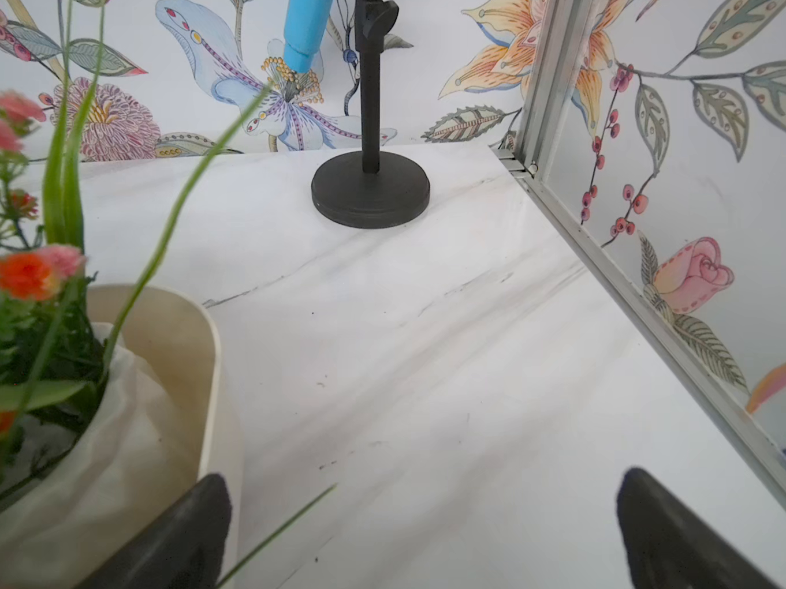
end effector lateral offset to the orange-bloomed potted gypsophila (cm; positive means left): +9.9
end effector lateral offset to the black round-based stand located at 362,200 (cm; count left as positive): +5.0
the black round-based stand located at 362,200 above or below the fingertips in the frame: above
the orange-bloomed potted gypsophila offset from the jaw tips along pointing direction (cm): 1.0
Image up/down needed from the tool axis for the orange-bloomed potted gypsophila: up
